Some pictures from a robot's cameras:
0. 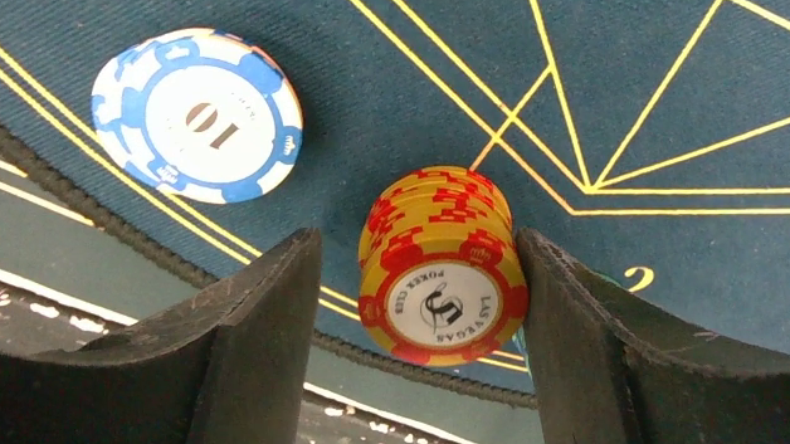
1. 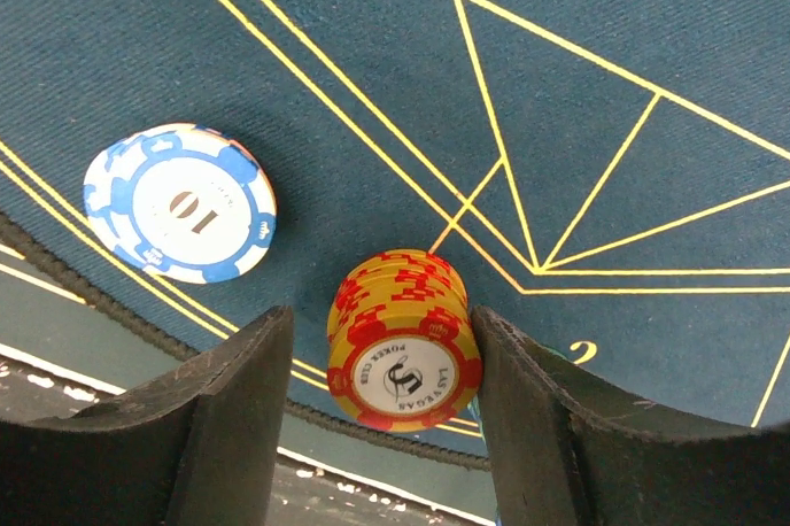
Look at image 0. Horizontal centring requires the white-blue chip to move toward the right.
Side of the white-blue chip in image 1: left.
